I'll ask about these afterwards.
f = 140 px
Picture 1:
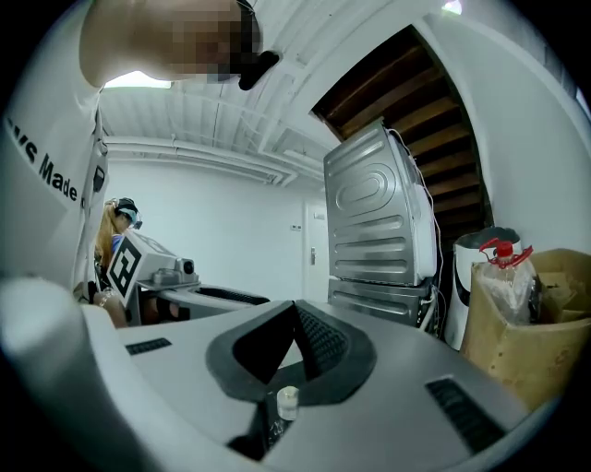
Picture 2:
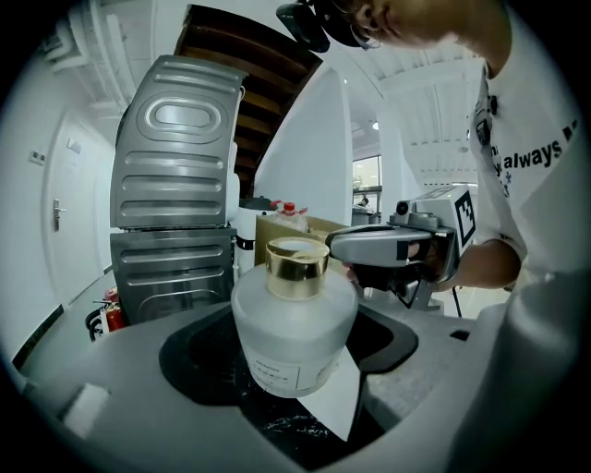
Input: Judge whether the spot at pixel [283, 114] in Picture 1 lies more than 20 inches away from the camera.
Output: Yes.
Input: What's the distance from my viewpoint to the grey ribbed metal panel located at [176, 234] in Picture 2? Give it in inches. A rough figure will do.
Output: 17
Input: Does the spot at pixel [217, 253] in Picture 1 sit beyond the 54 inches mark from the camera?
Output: Yes.
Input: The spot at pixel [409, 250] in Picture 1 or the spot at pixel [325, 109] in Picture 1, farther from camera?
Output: spot at pixel [325, 109] in Picture 1
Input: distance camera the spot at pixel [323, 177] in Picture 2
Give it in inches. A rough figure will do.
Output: 44
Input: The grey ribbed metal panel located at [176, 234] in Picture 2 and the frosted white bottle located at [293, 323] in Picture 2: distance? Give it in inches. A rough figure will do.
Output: 23
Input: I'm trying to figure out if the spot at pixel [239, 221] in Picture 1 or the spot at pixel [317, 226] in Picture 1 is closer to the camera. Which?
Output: spot at pixel [239, 221] in Picture 1
